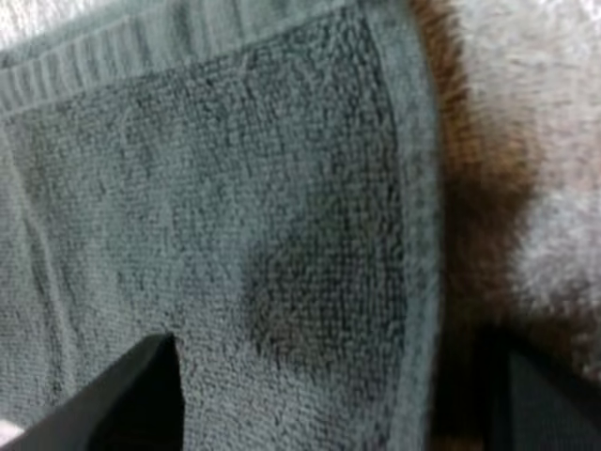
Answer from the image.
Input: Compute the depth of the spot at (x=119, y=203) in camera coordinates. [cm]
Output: 16.8 cm
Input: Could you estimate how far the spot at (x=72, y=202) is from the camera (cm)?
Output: 18.2 cm
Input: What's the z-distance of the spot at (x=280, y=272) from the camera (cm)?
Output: 14.2 cm
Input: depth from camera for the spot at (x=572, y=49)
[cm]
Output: 9.3 cm
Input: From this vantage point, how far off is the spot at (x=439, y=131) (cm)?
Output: 10.9 cm
